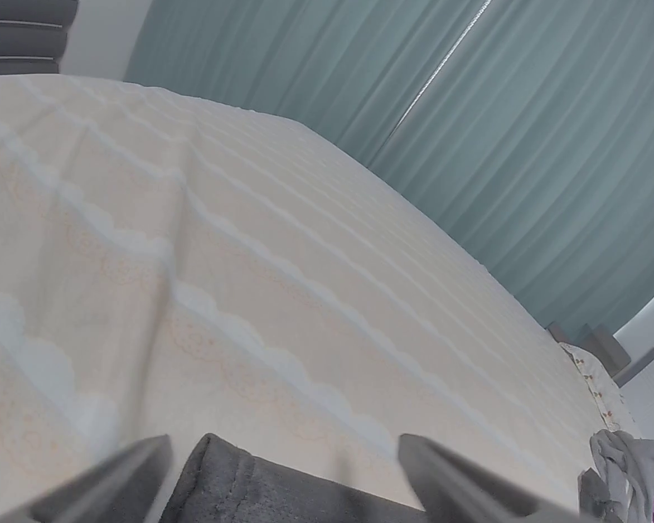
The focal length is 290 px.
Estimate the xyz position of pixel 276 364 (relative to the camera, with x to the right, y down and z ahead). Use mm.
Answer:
(-24, 49, 130)

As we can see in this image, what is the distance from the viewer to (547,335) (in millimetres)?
1042

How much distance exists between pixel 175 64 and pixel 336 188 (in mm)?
1599

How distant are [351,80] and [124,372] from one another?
146.6cm

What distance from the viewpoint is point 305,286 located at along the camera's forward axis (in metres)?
0.197

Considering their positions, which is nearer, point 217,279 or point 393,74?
point 217,279

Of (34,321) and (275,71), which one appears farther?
(275,71)

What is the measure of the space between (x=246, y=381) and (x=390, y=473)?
3.36 inches

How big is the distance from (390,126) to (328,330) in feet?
4.322

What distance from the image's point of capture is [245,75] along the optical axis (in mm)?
1324

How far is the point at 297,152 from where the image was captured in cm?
56.2

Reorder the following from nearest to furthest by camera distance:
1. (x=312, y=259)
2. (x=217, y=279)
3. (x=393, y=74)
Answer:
(x=217, y=279)
(x=312, y=259)
(x=393, y=74)

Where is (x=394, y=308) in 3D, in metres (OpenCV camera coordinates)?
(0.061, 0.041, 0.259)

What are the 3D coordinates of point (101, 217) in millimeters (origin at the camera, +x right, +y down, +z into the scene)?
(-122, -28, 131)

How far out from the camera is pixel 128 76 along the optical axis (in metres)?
1.443

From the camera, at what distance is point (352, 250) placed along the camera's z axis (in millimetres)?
303

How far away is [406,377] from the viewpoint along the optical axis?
0.188m

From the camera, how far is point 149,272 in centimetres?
12.1

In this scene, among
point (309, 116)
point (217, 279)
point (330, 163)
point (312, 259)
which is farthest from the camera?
point (309, 116)

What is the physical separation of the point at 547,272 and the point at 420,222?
1.031 m

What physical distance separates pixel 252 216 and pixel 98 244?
0.418 ft

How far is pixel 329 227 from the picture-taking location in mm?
314

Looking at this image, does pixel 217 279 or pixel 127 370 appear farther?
pixel 217 279
